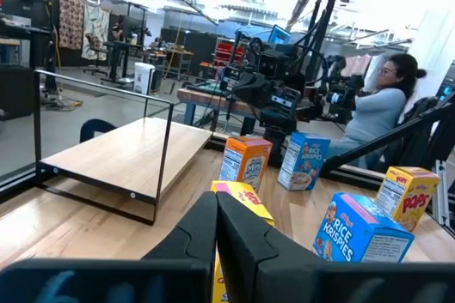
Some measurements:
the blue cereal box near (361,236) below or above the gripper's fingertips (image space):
below
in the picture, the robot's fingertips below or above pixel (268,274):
above
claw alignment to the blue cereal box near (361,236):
15.0 centimetres to the right; 10.5 centimetres down
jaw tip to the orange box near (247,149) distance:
34.7 centimetres
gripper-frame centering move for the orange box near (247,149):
7.6 centimetres to the right; 8.6 centimetres down
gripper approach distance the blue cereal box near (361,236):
12.5 centimetres
